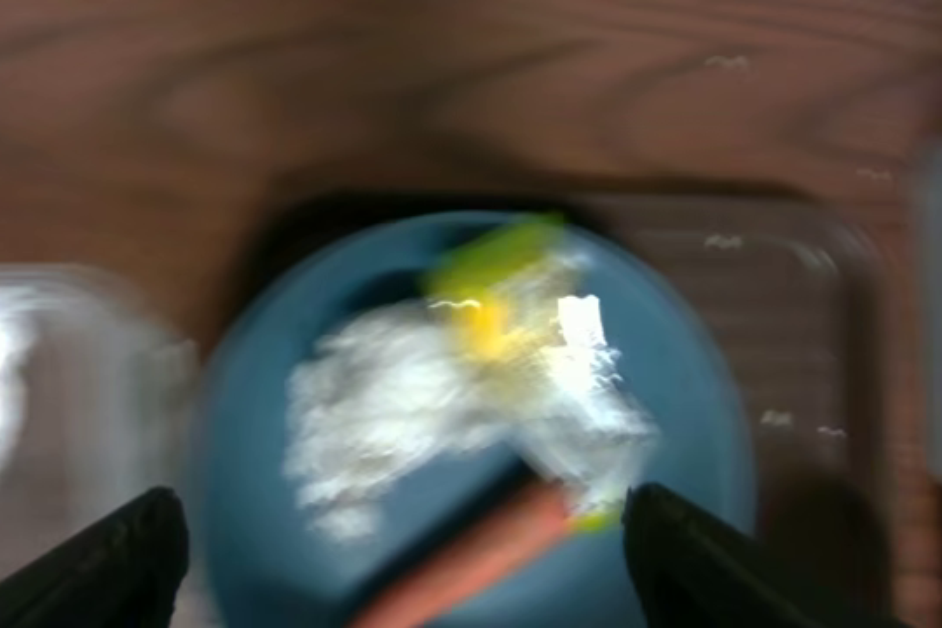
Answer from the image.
side-to-side offset of the light blue bowl seen at (288,578) from fingertips
Use mm.
left 44 millimeters
Could you estimate how far the light blue bowl seen at (288,578) is from the camera? Use mm.
228 millimeters
Should the arm shift up or down, in the image from its camera, to be aimed at the light blue bowl seen at (288,578)?
down
